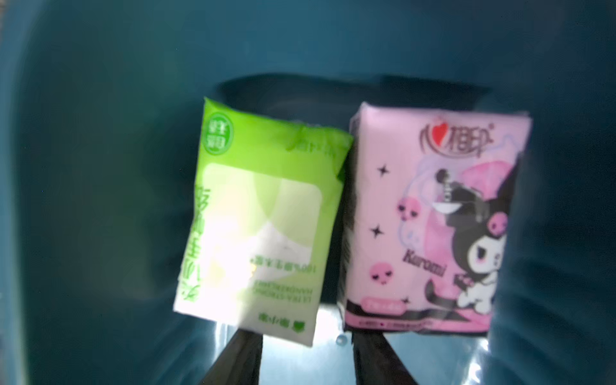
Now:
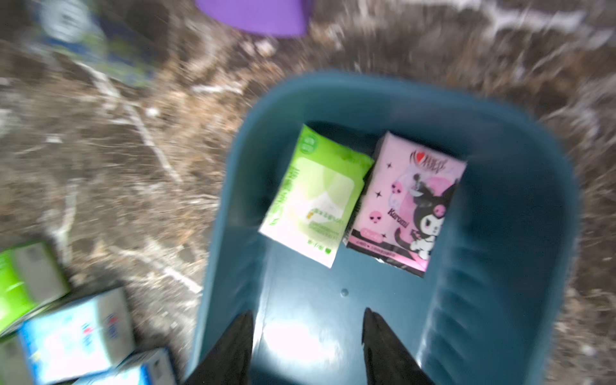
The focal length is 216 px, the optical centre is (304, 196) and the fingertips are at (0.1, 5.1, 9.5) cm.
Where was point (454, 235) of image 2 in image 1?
[518, 242]
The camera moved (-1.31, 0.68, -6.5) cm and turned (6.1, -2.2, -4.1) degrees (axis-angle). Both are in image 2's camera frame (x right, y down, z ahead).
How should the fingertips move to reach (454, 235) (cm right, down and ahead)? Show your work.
Same point in image 1: (518, 242)
Lens distortion: small
With the camera's turn undone = (518, 242) rotated by (-6.1, 2.2, 4.1) degrees = (538, 286)
Shift in x = 538 - 454 = 84 px
Pixels from centre = 538 - 304 = 234 px
Depth = (focal length · move right - pixels from centre · move ahead) / shift = (216 · (-1.31) - 234 · (-6.5)) / 84 = (-282.96 - (-1521)) / 84 = 1238.04 / 84 = 14.7 cm
Right of the camera ≈ 10.1 cm
Down from the camera ≈ 2.4 cm
From the fingertips = (right, down, depth) - fingertips = (10.1, 2.4, 14.7) - (0.1, 5.1, 9.5) = (10.0, -2.7, 5.2) cm
Would closing now pinch that exact spot? no
